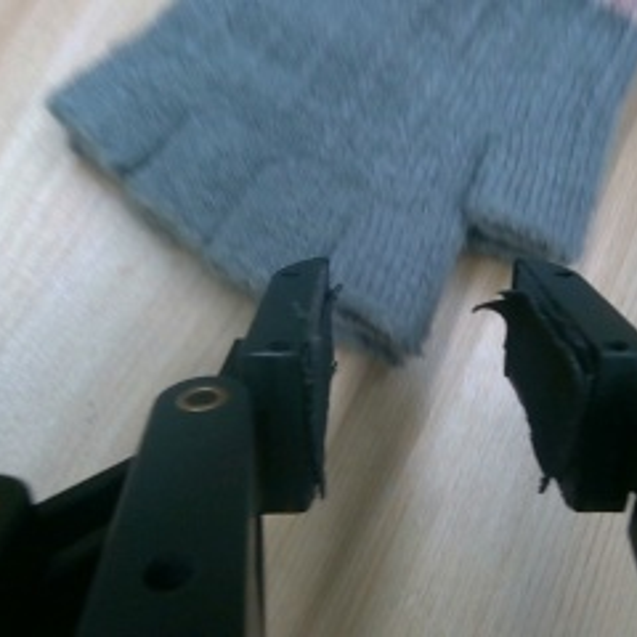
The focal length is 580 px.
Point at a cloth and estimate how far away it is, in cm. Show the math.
Pixel: (349, 131)
Edge pixels: (123, 180), (598, 180)
Span in pixels = 598 - 123 = 475 px
Physical span ≈ 11.4 cm
Distance from the camera = focal length × physical span / span in pixels = 580 × 11.4 / 475 = 13.9 cm
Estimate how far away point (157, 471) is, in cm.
6.2
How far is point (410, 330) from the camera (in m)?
0.129
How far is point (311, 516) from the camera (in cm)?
12.5
